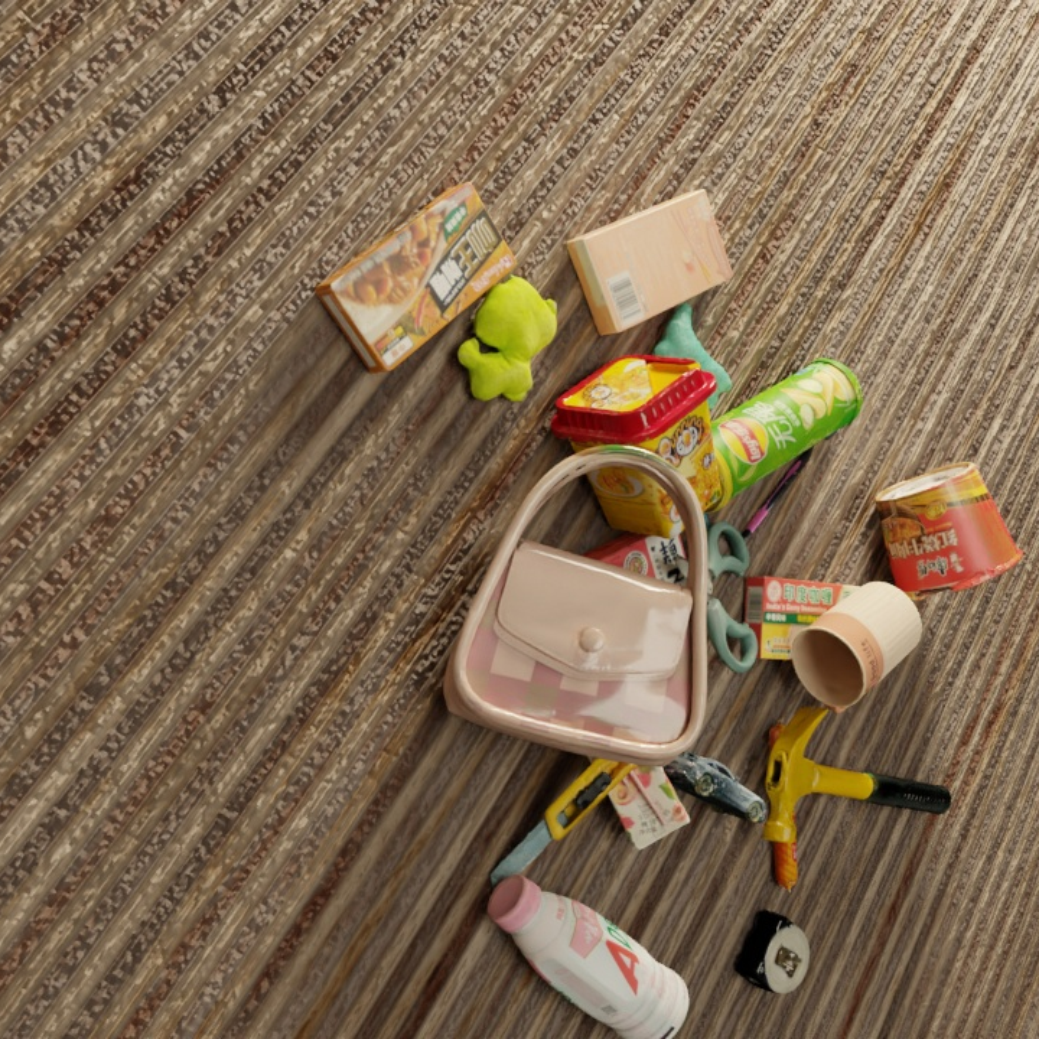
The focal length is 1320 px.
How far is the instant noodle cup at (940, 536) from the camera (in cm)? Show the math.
Edges: (887, 556), (1003, 517)
True span across the view ≈ 12.6 cm
Span in pixels = √((1003 - 887)² + (556 - 517)²) = 122 px
Depth = focal length · true span / span in pixels = 1320 · 12.6 / 122 = 136.3 cm
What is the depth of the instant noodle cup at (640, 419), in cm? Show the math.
Edges: (636, 354), (636, 534)
True span across the view ≈ 14.9 cm
Span in pixels = 534 - 354 = 180 px
Depth = focal length · true span / span in pixels = 1320 · 14.9 / 180 = 109.3 cm
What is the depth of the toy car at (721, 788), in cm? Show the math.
Edges: (666, 764), (766, 818)
True span across the view ≈ 10.0 cm
Span in pixels = √((766 - 666)² + (818 - 764)²) = 114 px
Depth = focal length · true span / span in pixels = 1320 · 10.0 / 114 = 115.8 cm
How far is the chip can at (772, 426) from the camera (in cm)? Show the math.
Edges: (699, 488), (859, 381)
True span across the view ≈ 17.7 cm
Span in pixels = √((859 - 699)² + (488 - 381)²) = 192 px
Depth = focal length · true span / span in pixels = 1320 · 17.7 / 192 = 121.7 cm
